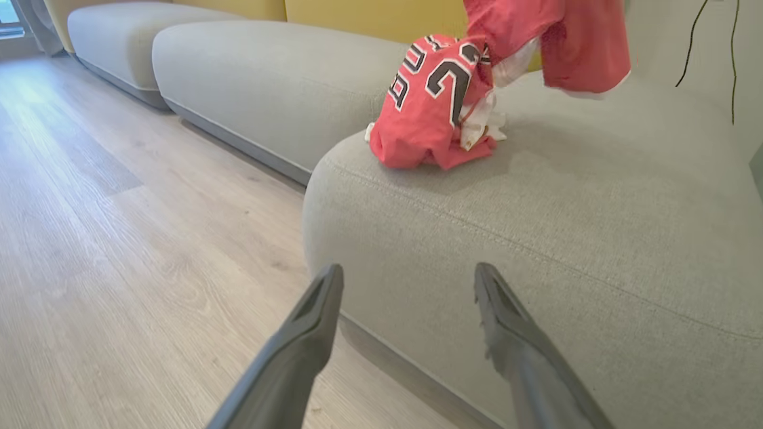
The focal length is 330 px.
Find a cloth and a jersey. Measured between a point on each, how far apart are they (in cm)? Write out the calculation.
Cloth: at (578, 26), depth ≈ 30.4 cm
Jersey: at (442, 82), depth ≈ 31.7 cm
Difference across the image ≈ 13.6 cm
Depth difference = 31.7 − 30.4 = 1.3 cm
Total distance = √(difference across the image² + depth difference²) = √(13.6² + 1.3²) = 13.7 cm
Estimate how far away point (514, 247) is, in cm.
31.0
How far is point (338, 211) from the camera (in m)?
0.414
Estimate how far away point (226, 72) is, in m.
0.923
